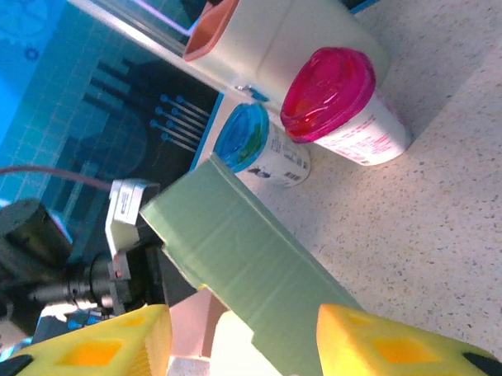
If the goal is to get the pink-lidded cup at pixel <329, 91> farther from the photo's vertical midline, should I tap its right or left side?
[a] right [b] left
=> b
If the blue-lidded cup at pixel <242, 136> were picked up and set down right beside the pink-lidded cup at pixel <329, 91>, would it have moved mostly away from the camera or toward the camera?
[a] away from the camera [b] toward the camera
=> b
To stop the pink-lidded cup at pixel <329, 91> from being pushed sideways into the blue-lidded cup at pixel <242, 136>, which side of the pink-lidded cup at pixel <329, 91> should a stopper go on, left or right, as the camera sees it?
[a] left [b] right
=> a
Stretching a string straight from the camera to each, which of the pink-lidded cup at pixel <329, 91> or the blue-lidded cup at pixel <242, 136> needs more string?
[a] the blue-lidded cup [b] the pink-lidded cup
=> a
